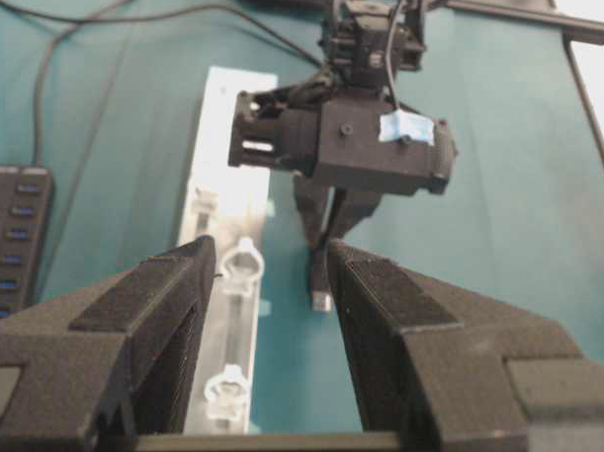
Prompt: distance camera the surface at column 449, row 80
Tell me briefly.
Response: The surface at column 449, row 80 has a depth from the camera of 64.4 centimetres.

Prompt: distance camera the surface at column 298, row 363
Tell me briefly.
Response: The surface at column 298, row 363 has a depth from the camera of 42.5 centimetres.

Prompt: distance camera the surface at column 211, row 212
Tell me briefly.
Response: The surface at column 211, row 212 has a depth from the camera of 45.9 centimetres.

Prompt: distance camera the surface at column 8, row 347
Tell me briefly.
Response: The surface at column 8, row 347 has a depth from the camera of 8.4 centimetres.

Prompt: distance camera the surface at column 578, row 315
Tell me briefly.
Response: The surface at column 578, row 315 has a depth from the camera of 48.8 centimetres.

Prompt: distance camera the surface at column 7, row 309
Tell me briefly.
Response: The surface at column 7, row 309 has a depth from the camera of 40.0 centimetres.

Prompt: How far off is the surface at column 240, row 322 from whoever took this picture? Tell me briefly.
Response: Along the camera's viewing axis, the surface at column 240, row 322 is 41.5 centimetres out.

